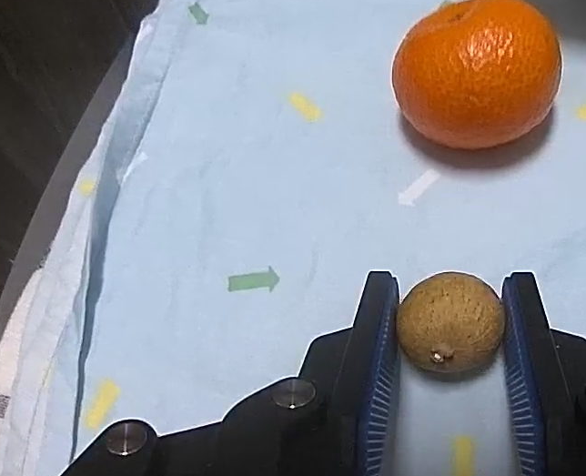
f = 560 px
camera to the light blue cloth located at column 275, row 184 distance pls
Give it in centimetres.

roughly 16.6 centimeters

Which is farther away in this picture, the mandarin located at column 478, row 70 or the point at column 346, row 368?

the mandarin located at column 478, row 70

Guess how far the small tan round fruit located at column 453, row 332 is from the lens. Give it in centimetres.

roughly 10.9 centimeters

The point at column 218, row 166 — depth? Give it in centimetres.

roughly 17.5 centimeters

